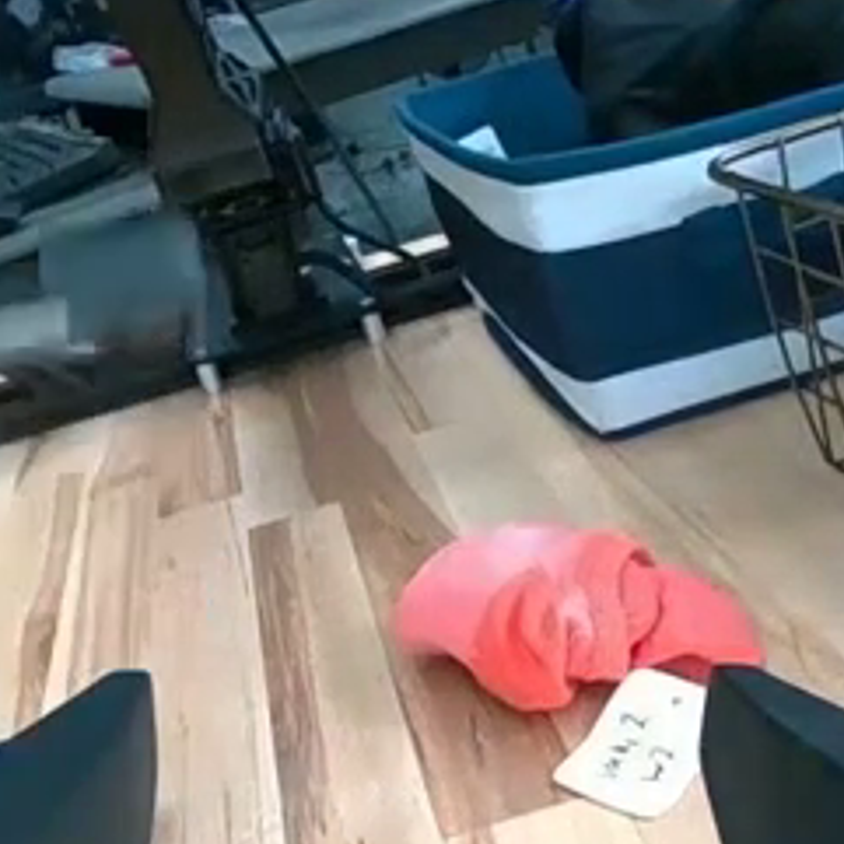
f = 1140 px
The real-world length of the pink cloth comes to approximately 9.6 cm.
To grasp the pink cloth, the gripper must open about 5.1 cm.
